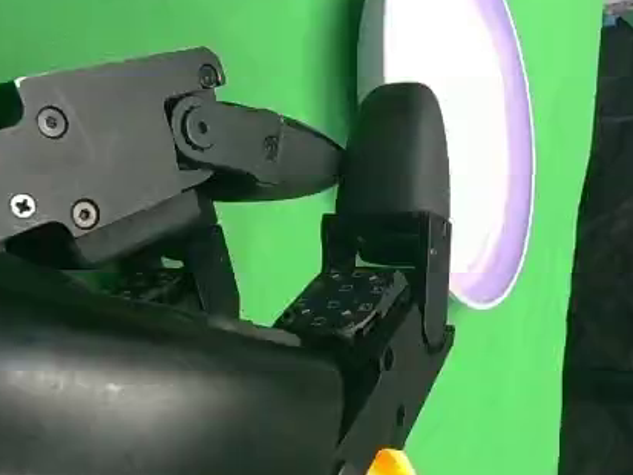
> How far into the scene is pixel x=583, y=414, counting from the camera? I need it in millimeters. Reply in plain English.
551 mm.
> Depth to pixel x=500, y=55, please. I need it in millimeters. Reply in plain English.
It's about 322 mm away.
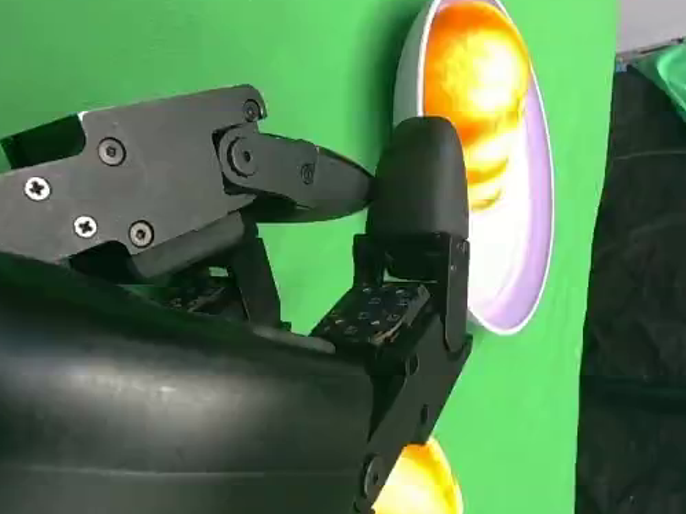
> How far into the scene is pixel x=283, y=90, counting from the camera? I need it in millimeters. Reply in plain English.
186 mm.
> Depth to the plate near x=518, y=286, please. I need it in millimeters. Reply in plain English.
It's about 293 mm away.
